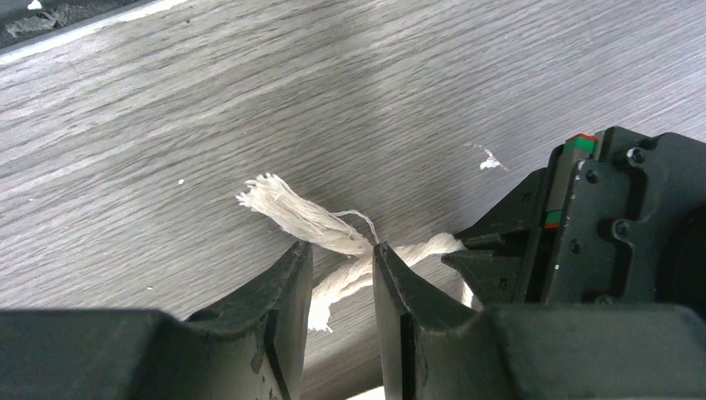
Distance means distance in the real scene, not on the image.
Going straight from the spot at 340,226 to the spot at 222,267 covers 5.0 cm.
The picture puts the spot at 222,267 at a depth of 14.5 cm.
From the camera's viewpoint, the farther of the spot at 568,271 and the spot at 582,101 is the spot at 582,101.
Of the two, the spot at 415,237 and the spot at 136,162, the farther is the spot at 415,237.
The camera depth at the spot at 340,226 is 15.0 cm.
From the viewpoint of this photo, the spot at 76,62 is 8.7 cm away.
